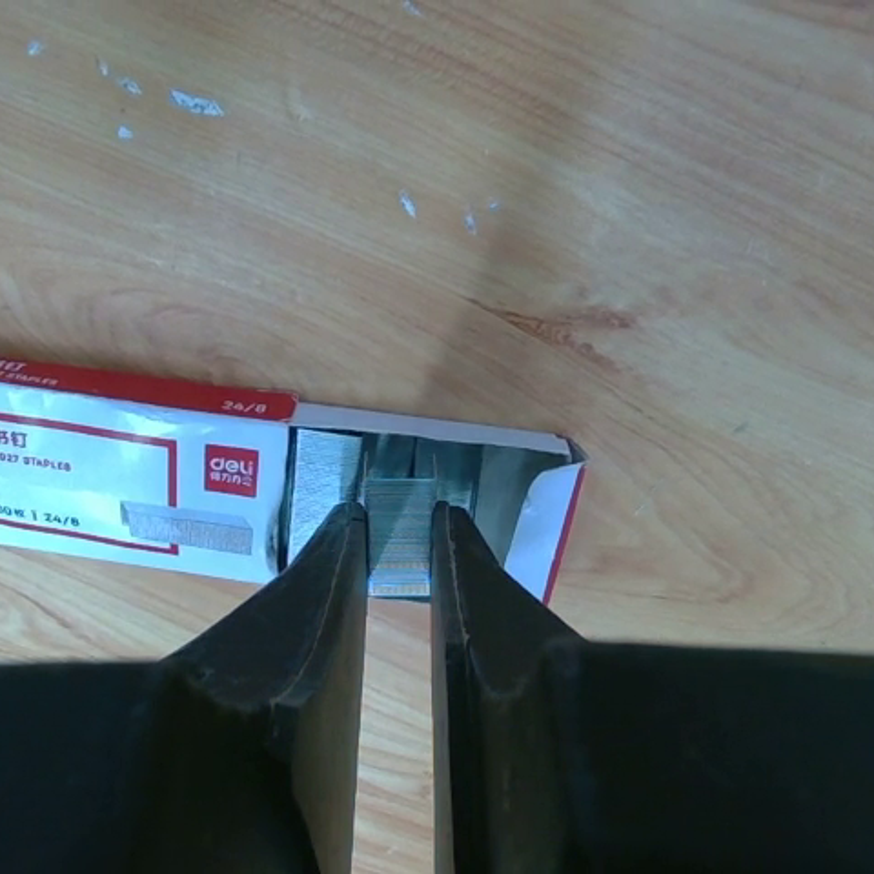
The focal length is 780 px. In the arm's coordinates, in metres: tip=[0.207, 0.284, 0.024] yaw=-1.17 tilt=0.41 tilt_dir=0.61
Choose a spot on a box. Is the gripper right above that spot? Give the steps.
Box: at (173, 474)
Spot straight below the gripper: (371, 494)
Gap right in the picture ≈ -0.035 m
Gap up in the picture ≈ 0.010 m
Picture right, in the arm's axes = (cos(yaw), sin(yaw)) = (cos(-1.17), sin(-1.17)) = (0.390, -0.921)
Picture up, in the arm's axes = (-sin(yaw), cos(yaw)) = (0.921, 0.390)
Move = gap right × picture right + gap up × picture up = -0.035 × (0.390, -0.921) + 0.010 × (0.921, 0.390) = (-0.004, 0.036) m
New position = tip + move = (0.207, 0.284) + (-0.004, 0.036) = (0.203, 0.320) m
Distance to move = √((-0.004)² + 0.036²) = 0.036 m
Lined up (within 0.02 m)? 0.036 ≥ 0.02, so no
